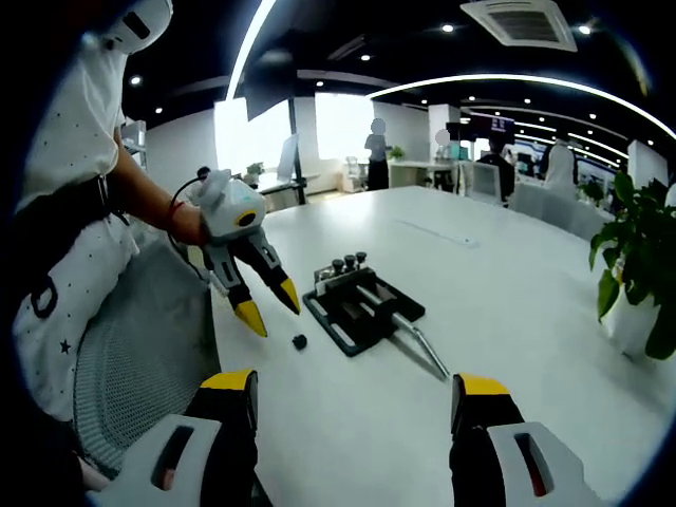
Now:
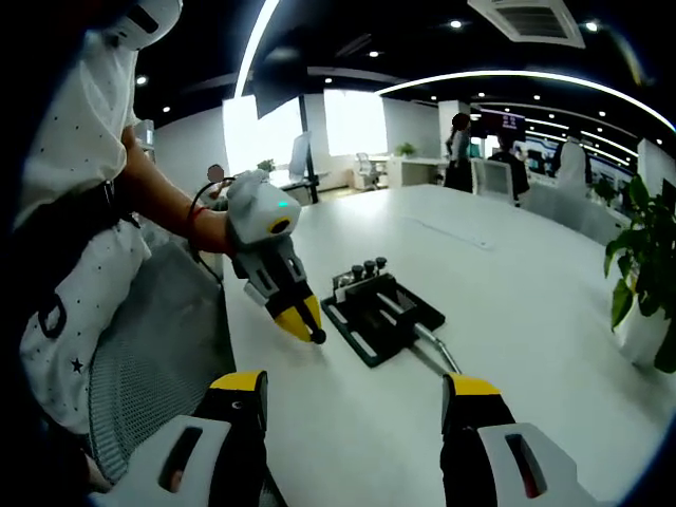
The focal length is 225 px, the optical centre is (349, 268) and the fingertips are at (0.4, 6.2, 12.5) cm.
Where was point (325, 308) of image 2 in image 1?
[307, 302]
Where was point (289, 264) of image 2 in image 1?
[264, 253]
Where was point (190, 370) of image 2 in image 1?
[177, 363]
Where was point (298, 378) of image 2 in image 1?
[279, 369]
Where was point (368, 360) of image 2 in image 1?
[346, 350]
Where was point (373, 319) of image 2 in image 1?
[352, 311]
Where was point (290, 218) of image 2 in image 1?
[257, 211]
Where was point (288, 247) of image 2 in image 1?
[261, 238]
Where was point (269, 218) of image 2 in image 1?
[237, 211]
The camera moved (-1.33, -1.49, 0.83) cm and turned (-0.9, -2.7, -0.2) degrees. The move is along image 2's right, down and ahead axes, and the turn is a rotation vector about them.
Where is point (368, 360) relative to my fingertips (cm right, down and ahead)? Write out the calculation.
Same point in image 1: (346, 350)
Lens distortion: too large to triangulate
Depth by eye ~ 25.7 cm
Right of the camera ~ 2.3 cm
Down from the camera ~ 11.1 cm
From the fingertips = (right, down, depth) - fingertips = (2.3, 11.1, 25.7) - (0.4, 6.2, 12.5) = (1.9, 4.9, 13.2) cm
Between the fingers? no
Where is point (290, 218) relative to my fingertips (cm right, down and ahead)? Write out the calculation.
Same point in image 1: (257, 211)
Lens distortion: too large to triangulate
Depth by eye ~ 23.3 cm
Right of the camera ~ -6.3 cm
Down from the camera ~ -5.5 cm
From the fingertips = (right, down, depth) - fingertips = (-6.3, -5.5, 23.3) - (0.4, 6.2, 12.5) = (-6.7, -11.7, 10.8) cm
Between the fingers? no
